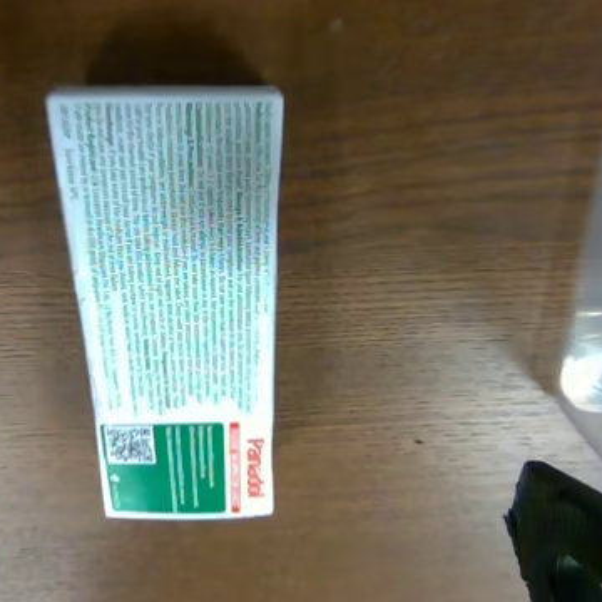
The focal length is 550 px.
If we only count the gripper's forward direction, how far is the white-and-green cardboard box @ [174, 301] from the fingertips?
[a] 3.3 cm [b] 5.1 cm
[b]

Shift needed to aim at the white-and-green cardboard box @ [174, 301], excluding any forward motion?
1.9 cm to the left / 1.3 cm up.

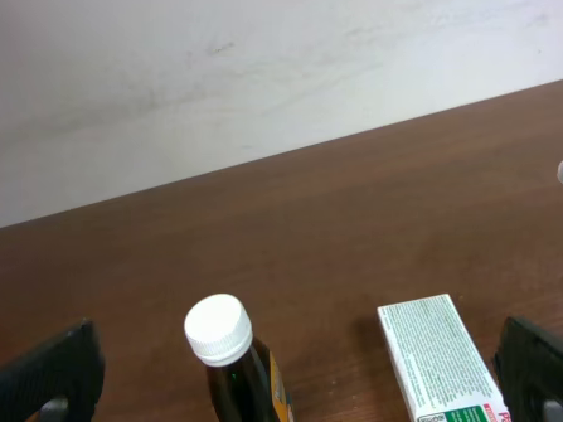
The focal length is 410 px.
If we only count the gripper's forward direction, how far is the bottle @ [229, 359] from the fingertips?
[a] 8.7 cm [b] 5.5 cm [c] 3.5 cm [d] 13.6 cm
[b]

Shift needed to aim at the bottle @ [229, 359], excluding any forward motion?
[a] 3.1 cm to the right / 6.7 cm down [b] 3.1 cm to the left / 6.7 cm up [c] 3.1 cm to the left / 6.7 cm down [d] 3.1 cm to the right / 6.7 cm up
[c]

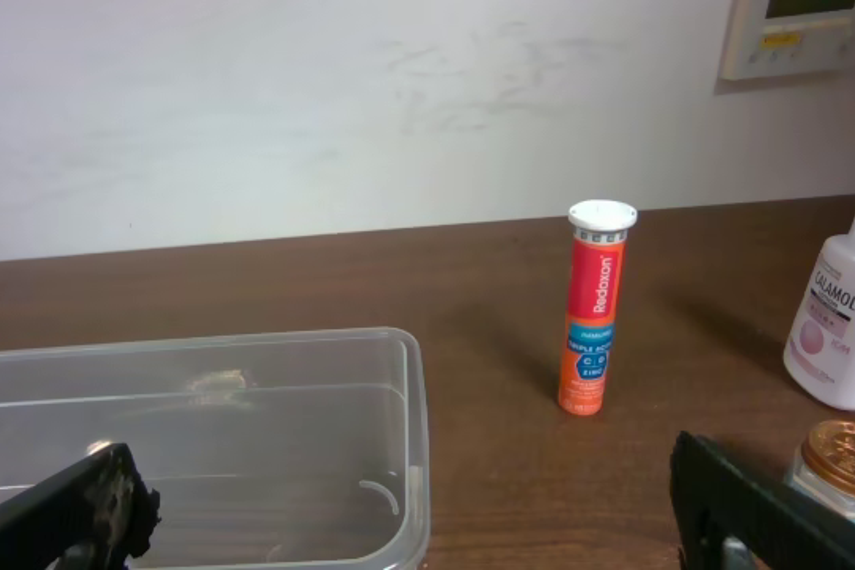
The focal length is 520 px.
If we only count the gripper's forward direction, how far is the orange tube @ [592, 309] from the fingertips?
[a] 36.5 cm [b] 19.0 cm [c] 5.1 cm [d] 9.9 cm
[b]

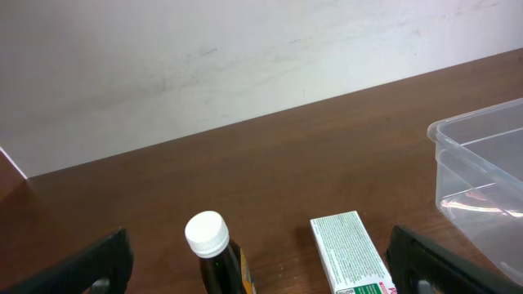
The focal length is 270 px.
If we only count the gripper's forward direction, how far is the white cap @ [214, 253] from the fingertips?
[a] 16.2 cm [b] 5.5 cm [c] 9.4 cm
[b]

